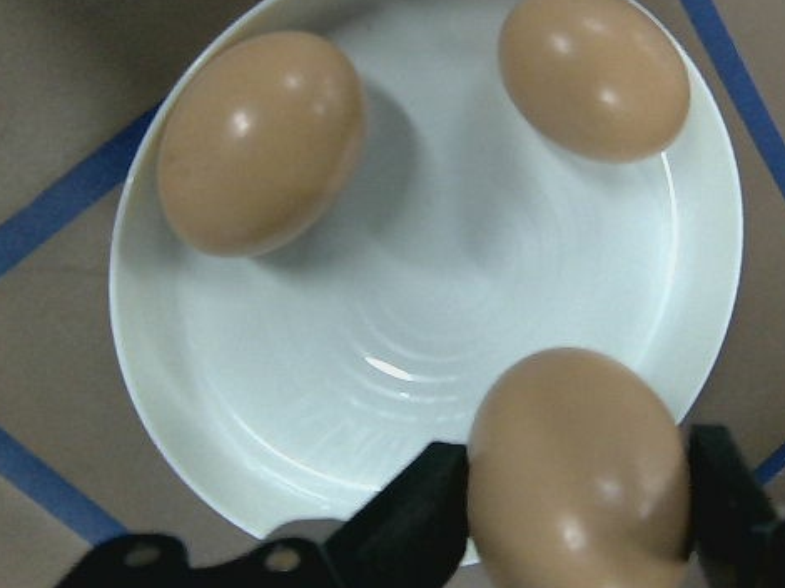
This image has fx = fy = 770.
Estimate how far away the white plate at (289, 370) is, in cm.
22.1
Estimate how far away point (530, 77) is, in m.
0.20
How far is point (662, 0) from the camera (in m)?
0.24
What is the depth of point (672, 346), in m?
0.26
